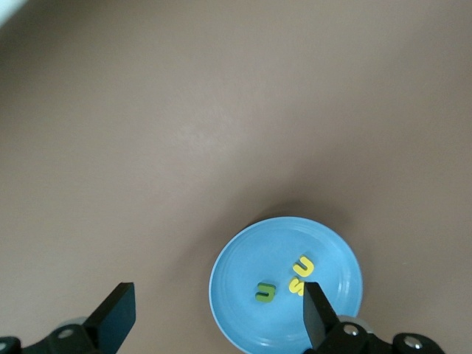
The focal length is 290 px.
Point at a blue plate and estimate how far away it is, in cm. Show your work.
Position in the image: (261, 256)
Edges: (220, 327), (343, 242)
Size in pixels = √((343 - 220)² + (327 - 242)²) = 150 px
Actual size ≈ 19.6 cm
Depth = focal length · actual size / size in pixels = 290 · 19.6 / 150 = 37.9 cm
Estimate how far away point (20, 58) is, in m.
0.352
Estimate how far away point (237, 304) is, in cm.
38.6
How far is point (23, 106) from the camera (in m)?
0.358
